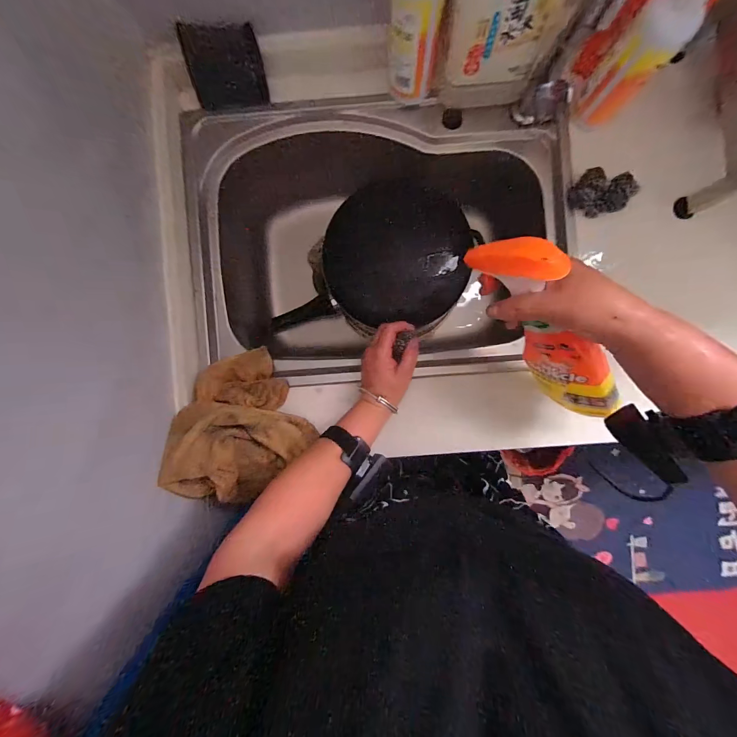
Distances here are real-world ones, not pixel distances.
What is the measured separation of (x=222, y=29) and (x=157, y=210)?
248mm

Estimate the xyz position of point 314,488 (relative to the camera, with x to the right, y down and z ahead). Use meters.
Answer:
(-0.058, 0.130, 0.350)

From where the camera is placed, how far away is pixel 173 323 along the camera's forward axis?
1.454 feet

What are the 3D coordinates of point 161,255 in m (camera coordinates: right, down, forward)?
(-0.283, -0.154, 0.439)

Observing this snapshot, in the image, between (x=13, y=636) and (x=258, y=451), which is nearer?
(x=13, y=636)

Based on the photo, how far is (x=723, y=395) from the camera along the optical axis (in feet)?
0.758

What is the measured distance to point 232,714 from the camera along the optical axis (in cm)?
29.0

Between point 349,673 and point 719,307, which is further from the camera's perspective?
point 719,307

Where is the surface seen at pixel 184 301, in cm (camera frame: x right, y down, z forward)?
(-26.4, -9.6, 46.1)

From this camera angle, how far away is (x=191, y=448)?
405mm

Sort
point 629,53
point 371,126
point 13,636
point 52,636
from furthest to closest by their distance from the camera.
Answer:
point 371,126 > point 629,53 > point 52,636 > point 13,636

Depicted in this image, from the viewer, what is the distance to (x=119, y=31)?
1.321ft

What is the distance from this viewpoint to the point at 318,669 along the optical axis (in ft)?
1.087

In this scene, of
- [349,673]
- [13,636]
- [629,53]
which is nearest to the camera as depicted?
[13,636]

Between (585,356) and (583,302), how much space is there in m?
0.086

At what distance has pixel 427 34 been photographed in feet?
1.328

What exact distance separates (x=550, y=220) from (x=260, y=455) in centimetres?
55.0

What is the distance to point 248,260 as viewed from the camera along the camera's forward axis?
57.7 centimetres

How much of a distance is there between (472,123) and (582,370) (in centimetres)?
40.6

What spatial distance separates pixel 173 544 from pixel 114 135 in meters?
0.514

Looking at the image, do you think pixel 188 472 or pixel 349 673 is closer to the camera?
pixel 349 673

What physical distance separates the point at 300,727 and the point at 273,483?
22.1cm

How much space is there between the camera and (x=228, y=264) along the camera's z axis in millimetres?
529
